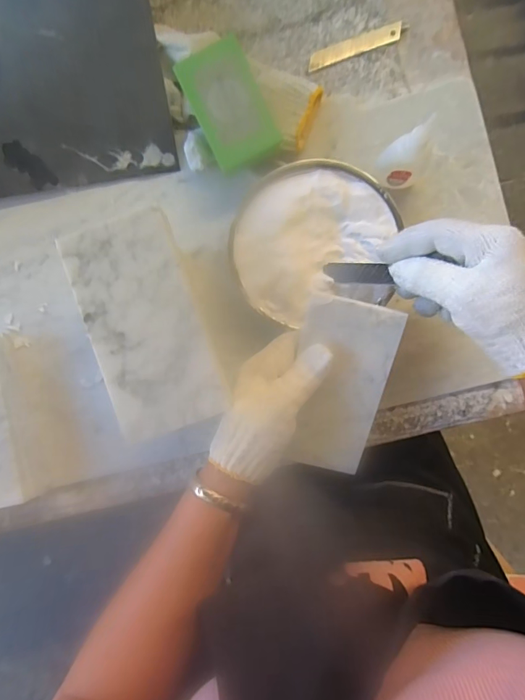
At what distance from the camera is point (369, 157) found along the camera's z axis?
1.283 feet

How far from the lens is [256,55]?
411mm

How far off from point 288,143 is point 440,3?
0.217m

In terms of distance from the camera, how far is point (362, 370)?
0.342 meters

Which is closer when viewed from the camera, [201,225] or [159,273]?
[159,273]

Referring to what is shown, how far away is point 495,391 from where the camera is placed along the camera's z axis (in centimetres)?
41.0

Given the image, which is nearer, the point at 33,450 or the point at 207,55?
the point at 207,55

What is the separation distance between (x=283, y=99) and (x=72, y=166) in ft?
0.679

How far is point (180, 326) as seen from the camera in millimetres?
289

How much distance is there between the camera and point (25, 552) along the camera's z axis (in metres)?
1.161

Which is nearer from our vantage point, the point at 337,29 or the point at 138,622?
the point at 138,622

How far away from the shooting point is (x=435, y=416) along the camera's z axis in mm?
410

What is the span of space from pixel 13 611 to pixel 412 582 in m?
1.297

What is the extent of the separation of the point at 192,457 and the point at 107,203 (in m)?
0.260

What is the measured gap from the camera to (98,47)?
1.218 ft

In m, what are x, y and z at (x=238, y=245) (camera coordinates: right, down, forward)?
(-0.021, -0.091, 0.360)

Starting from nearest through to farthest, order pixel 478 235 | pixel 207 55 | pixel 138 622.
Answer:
pixel 478 235, pixel 138 622, pixel 207 55

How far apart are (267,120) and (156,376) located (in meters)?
0.239

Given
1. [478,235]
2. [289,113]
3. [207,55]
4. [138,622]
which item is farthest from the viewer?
[289,113]

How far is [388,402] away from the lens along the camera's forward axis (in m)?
0.403

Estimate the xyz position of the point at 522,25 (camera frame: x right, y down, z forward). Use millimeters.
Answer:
(717, -898, 1149)

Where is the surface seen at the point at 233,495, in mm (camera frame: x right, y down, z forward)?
(-23, 114, 323)

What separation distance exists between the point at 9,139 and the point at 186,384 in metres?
0.299
